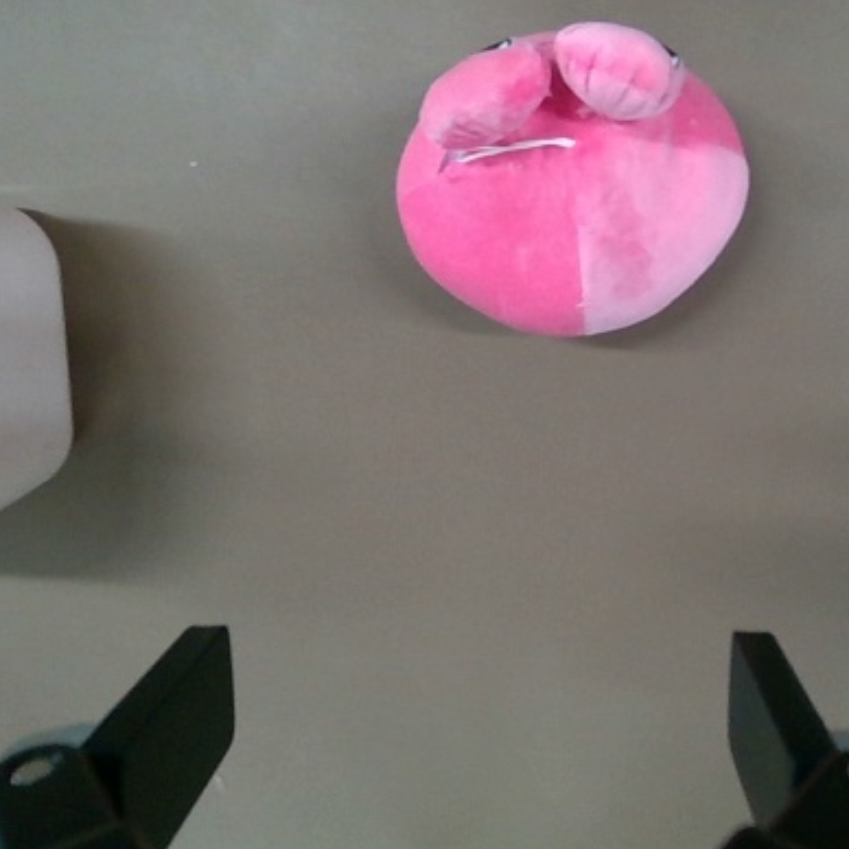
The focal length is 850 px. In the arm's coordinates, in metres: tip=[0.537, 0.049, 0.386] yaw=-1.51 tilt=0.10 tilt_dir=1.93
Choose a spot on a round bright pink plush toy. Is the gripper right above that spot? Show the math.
Round bright pink plush toy: pixel (572, 187)
Going straight down, the gripper lands at: (578, 351)
Gap right in the image ≈ 0.004 m
Gap up in the image ≈ 0.098 m
Image right, in the arm's axes = (cos(yaw), sin(yaw)) = (cos(-1.51), sin(-1.51)) = (0.061, -0.998)
Image up, in the arm's axes = (-sin(yaw), cos(yaw)) = (0.998, 0.061)
Move = gap right × image right + gap up × image up = 0.004 × (0.061, -0.998) + 0.098 × (0.998, 0.061) = (0.098, 0.002) m
Goal = tip + move = (0.537, 0.049) + (0.098, 0.002) = (0.635, 0.051) m
Distance to move = √(0.098² + 0.002²) = 0.098 m
Lined up (within 0.02 m)? 0.098 ≥ 0.02, so no
